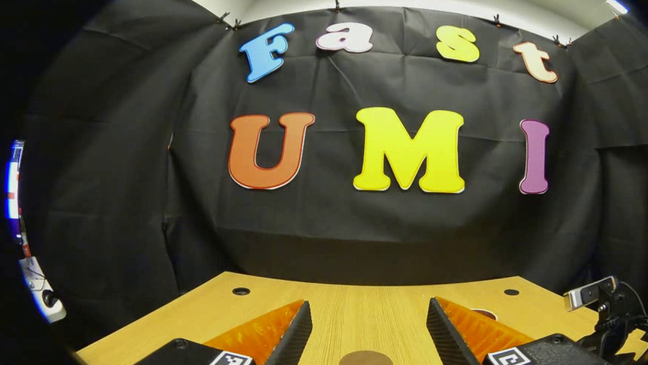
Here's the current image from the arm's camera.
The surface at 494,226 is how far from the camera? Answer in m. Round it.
Estimated at 0.58 metres.

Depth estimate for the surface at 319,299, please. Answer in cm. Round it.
55 centimetres, roughly.

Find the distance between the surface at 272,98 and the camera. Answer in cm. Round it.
The surface at 272,98 sits about 77 centimetres away.

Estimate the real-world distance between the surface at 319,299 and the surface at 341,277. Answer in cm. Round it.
~13 centimetres

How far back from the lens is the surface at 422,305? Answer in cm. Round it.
The surface at 422,305 sits about 48 centimetres away.

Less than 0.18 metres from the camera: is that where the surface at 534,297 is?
no

